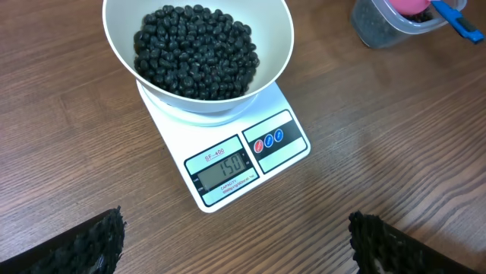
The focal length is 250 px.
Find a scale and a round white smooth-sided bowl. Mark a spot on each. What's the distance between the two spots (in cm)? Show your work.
Scale: at (235, 145), depth ≈ 27.5 cm
Round white smooth-sided bowl: at (263, 14), depth ≈ 26.9 cm
Difference across the image ≈ 14.6 cm
Depth difference = 27.5 - 26.9 = 0.6 cm
Total distance = √(difference across the image² + depth difference²) = √(14.6² + 0.6²) = 14.6 cm
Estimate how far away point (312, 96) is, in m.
0.343
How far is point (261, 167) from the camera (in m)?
0.280
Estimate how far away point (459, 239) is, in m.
0.333
